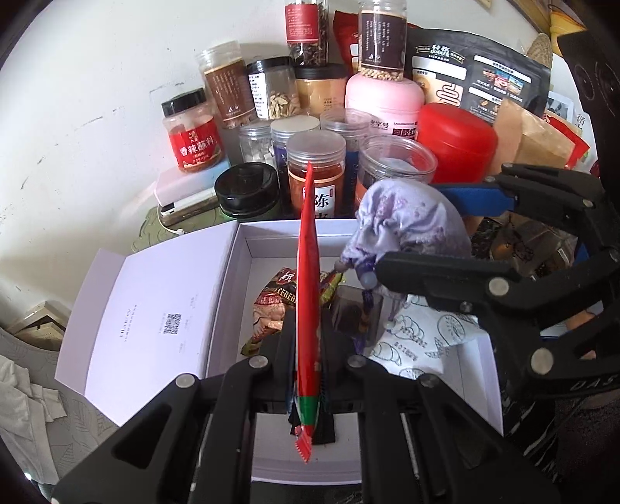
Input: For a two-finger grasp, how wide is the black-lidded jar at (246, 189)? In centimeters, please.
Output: about 6.8 centimeters
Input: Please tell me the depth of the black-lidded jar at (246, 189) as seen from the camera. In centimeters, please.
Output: about 24.0 centimeters
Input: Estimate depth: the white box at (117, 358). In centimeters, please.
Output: about 17.5 centimeters
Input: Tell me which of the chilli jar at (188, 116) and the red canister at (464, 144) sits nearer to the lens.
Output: the red canister
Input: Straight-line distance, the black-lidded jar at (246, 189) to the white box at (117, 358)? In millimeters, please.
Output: about 236 millimeters
